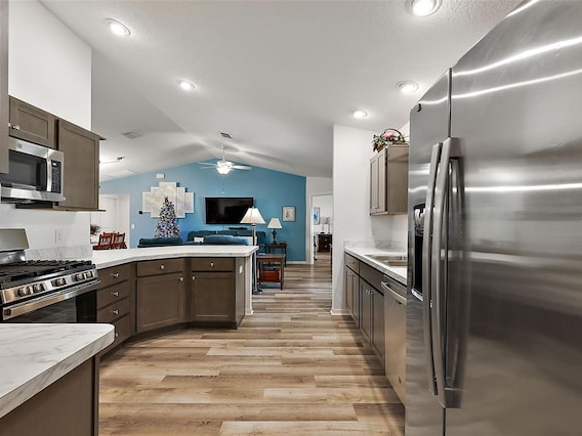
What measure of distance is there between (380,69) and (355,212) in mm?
2085

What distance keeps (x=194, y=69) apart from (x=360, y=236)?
287cm

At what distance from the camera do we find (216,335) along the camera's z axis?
349 centimetres

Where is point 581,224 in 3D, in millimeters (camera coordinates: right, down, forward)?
(480, 11, 542)

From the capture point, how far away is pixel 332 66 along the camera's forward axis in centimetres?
285

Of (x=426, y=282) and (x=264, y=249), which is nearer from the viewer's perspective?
(x=426, y=282)

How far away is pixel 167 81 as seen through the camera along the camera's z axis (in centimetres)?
392

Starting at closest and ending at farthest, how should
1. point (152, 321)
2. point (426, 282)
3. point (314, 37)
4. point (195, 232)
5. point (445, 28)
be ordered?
point (426, 282), point (445, 28), point (314, 37), point (152, 321), point (195, 232)

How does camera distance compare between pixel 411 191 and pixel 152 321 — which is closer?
pixel 411 191

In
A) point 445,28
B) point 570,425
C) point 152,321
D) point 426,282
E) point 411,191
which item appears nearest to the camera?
point 570,425

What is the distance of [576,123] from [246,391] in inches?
94.4

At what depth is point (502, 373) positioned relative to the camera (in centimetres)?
76

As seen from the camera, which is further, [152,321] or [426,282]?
[152,321]

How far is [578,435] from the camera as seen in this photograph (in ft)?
1.81

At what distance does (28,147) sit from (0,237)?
0.68 meters

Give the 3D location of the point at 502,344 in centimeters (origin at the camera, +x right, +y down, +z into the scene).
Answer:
(49, 29, 76)

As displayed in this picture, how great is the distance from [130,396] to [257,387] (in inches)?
34.5

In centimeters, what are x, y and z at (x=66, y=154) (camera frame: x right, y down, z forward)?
(-183, -52, 265)

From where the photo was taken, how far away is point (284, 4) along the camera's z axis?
2.20 metres

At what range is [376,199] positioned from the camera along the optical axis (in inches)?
153

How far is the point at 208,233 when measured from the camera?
30.7 ft

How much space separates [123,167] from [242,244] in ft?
15.9

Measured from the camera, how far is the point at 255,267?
5.83 m
